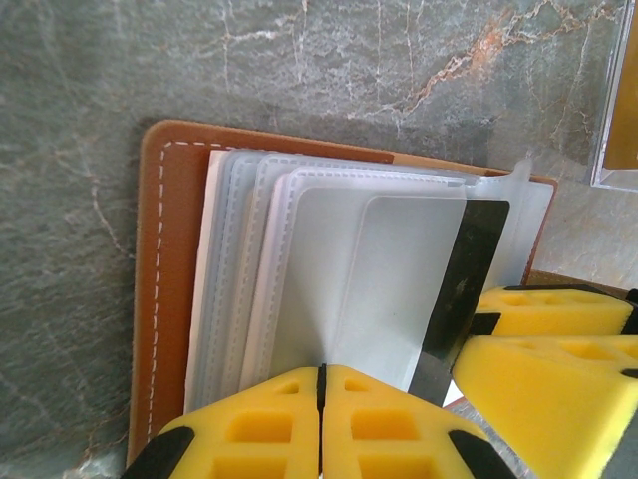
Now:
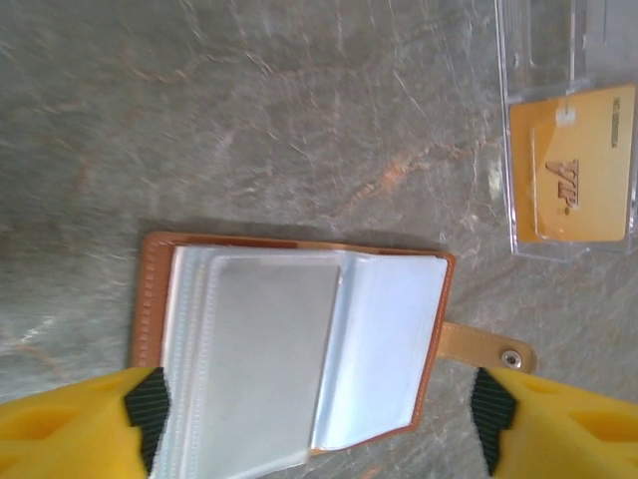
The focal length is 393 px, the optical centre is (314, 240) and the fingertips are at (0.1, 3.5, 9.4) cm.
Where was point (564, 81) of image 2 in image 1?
out of view
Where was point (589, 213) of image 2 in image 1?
out of view
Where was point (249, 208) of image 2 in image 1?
[264, 74]
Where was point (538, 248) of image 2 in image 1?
[623, 176]
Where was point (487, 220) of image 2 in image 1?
[578, 136]
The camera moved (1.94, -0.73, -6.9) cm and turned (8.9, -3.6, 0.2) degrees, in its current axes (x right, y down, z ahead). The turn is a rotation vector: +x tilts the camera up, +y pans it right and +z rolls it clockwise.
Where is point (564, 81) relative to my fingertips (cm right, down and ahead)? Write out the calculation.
Match in image 1: out of view, so can't triangulate
Depth by eye ≈ 20.7 cm
Right of the camera ≈ 13.4 cm
Down from the camera ≈ -8.5 cm
From the fingertips = (right, down, depth) − fingertips = (13.4, -8.5, 20.7) − (0.1, 3.5, 9.4) = (13.3, -12.0, 11.3) cm
Between the fingers? no
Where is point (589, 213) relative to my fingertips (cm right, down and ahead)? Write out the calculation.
Match in image 1: out of view, so can't triangulate
Depth by eye ≈ 22.2 cm
Right of the camera ≈ 15.7 cm
Down from the camera ≈ -1.6 cm
From the fingertips = (right, down, depth) − fingertips = (15.7, -1.6, 22.2) − (0.1, 3.5, 9.4) = (15.6, -5.1, 12.8) cm
Between the fingers? no
